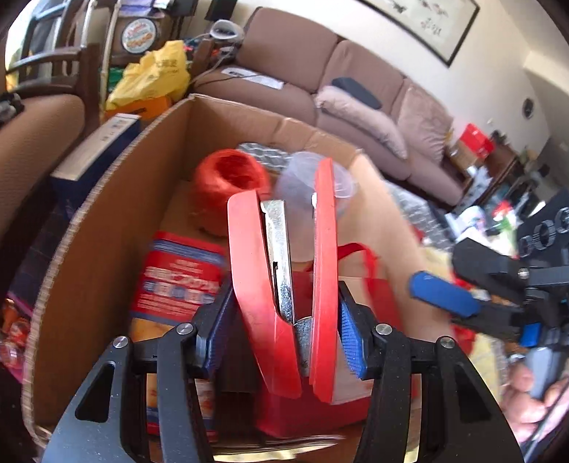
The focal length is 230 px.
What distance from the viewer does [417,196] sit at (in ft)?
4.20

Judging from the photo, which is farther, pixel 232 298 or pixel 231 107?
pixel 231 107

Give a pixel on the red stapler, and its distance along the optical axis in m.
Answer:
[282,285], 0.104 m

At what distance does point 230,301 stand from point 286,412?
0.08 meters

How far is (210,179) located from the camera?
220 millimetres

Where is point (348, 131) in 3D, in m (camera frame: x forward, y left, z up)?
(0.986, -0.308, 0.482)

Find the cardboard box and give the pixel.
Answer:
(114, 197)

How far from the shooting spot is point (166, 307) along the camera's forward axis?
13.4cm

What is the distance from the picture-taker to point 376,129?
959 mm

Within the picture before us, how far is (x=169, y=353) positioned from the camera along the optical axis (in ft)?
0.20

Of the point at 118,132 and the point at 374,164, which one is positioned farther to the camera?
the point at 374,164

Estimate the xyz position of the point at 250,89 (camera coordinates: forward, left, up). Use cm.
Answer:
(86.9, 15.4, 63.9)

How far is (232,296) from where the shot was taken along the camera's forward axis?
10.4 cm

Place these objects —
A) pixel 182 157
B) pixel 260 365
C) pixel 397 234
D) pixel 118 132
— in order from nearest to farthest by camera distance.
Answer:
pixel 260 365 → pixel 397 234 → pixel 182 157 → pixel 118 132

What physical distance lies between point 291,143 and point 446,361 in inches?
11.64

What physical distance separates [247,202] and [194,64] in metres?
1.08

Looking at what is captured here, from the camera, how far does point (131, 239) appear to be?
0.15m

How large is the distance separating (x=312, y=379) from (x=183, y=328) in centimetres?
6.0

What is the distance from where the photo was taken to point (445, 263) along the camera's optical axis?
49.6 centimetres
